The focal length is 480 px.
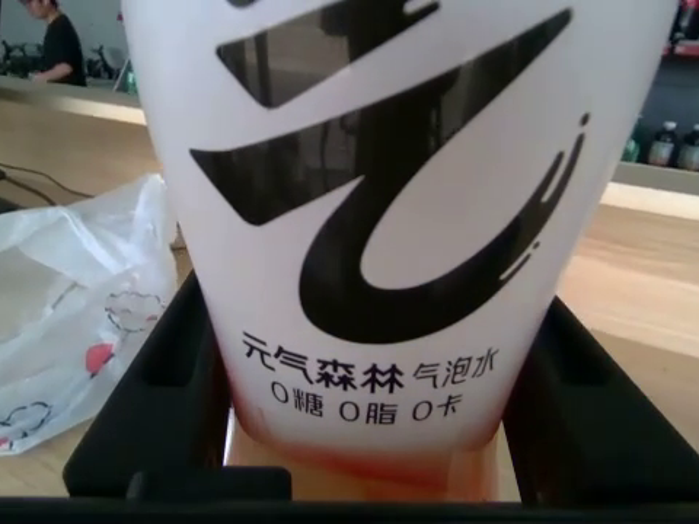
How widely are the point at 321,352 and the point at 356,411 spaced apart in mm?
13

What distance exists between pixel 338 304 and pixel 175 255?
591 mm

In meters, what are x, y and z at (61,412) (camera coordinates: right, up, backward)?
(-0.195, -0.103, -0.313)

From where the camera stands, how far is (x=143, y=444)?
69 millimetres

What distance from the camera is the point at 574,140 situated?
53 millimetres

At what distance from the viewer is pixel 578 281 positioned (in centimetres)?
51.6

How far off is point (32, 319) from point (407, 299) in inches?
19.42

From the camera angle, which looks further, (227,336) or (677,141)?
(677,141)

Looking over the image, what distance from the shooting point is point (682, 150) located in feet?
5.435

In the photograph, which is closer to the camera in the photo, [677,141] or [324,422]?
[324,422]

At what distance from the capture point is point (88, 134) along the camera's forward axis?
755 mm

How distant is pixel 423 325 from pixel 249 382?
3.3 centimetres

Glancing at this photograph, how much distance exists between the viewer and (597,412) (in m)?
0.076

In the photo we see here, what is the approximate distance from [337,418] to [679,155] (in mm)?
1976

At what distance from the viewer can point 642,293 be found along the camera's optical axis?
0.496 metres

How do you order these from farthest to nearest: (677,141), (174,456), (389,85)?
(677,141)
(174,456)
(389,85)

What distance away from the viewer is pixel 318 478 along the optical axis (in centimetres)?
8.6

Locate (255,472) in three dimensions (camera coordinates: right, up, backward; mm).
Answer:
(-13, -28, -63)

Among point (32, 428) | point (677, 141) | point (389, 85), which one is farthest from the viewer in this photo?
point (677, 141)

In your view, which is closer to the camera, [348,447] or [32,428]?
[348,447]

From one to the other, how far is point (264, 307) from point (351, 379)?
17mm

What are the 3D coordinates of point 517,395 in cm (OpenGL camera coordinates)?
(3.2, -2.5, -9.2)

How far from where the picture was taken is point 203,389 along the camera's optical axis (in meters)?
0.079
